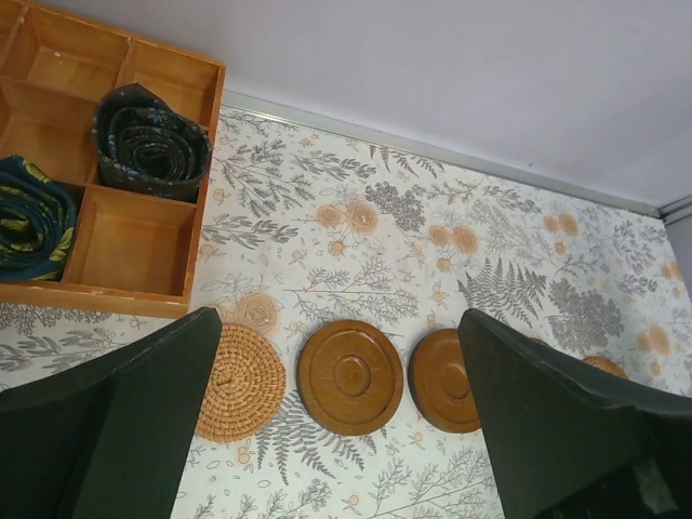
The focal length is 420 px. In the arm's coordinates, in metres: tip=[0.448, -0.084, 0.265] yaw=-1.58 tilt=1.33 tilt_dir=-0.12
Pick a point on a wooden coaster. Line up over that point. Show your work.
Wooden coaster: at (349, 375)
Going straight down, the gripper lands at: (222, 399)
Error right in the picture ~ 0.117 m
Error up in the picture ~ 0.028 m
Picture right, in the arm's axes = (cos(yaw), sin(yaw)) = (cos(-1.58), sin(-1.58)) = (-0.009, -1.000)
Picture up, in the arm's axes = (-sin(yaw), cos(yaw)) = (1.000, -0.009)
Move = error right * picture right + error up * picture up = 0.117 * (-0.009, -1.000) + 0.028 * (1.000, -0.009) = (0.027, -0.117) m
Target = tip + move = (0.448, -0.084) + (0.027, -0.117) = (0.475, -0.201) m
Length of the move = sqrt(0.027**2 + (-0.117)**2) = 0.120 m
Lined up to begin with (within 0.02 m)? 0.120 >= 0.02, so no
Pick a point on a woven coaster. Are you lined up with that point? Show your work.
Woven coaster: at (245, 386)
Going straight down, the gripper lands at: (222, 399)
Error right in the picture ~ 0.019 m
Error up in the picture ~ 0.011 m
Picture right, in the arm's axes = (cos(yaw), sin(yaw)) = (cos(-1.58), sin(-1.58)) = (-0.009, -1.000)
Picture up, in the arm's axes = (-sin(yaw), cos(yaw)) = (1.000, -0.009)
Move = error right * picture right + error up * picture up = 0.019 * (-0.009, -1.000) + 0.011 * (1.000, -0.009) = (0.011, -0.019) m
Target = tip + move = (0.448, -0.084) + (0.011, -0.019) = (0.459, -0.103) m
Length of the move = sqrt(0.011**2 + (-0.019)**2) = 0.022 m
Lined up (within 0.02 m)? 0.022 >= 0.02, so no
